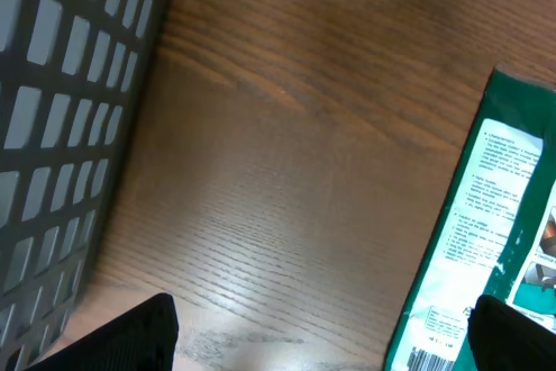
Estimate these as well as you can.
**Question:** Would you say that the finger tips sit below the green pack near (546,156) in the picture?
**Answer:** Yes

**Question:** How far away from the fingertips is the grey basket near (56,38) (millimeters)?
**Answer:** 156 millimeters

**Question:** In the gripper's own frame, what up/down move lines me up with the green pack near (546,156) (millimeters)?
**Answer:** Down 35 millimeters

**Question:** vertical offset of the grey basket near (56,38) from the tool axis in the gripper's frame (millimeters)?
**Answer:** Up 61 millimeters

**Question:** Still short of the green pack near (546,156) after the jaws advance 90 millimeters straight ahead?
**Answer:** Yes

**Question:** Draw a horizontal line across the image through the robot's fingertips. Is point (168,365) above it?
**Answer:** No

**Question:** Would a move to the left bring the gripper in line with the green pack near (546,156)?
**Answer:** No

